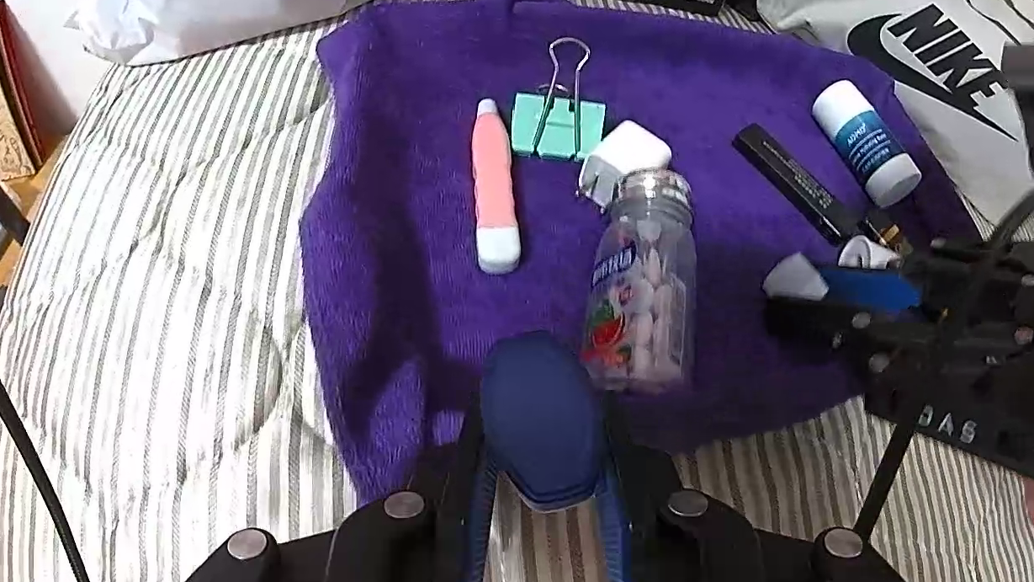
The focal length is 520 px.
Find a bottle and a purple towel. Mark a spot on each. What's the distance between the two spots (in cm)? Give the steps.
Bottle: at (641, 307), depth ≈ 16.1 cm
Purple towel: at (403, 311), depth ≈ 16.8 cm
Offset across the image ≈ 7.8 cm
Depth offset = 16.8 − 16.1 = 0.7 cm
Total distance = √(offset across the image² + depth offset²) = √(7.8² + 0.7²) = 7.8 cm
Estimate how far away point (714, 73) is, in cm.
28.1
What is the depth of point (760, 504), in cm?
17.3
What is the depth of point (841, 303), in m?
0.171
